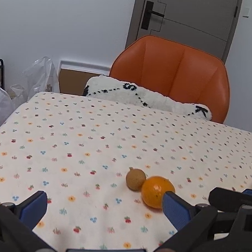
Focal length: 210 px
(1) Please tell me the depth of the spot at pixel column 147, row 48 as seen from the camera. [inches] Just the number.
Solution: 31.6
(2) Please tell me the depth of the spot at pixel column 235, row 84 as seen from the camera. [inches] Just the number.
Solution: 58.6
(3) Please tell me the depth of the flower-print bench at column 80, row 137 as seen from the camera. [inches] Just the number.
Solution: 12.7
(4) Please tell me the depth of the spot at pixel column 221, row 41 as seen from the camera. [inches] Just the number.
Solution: 61.6
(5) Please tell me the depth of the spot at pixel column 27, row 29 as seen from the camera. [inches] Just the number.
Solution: 55.5
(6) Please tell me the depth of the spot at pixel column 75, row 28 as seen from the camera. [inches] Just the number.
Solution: 57.4
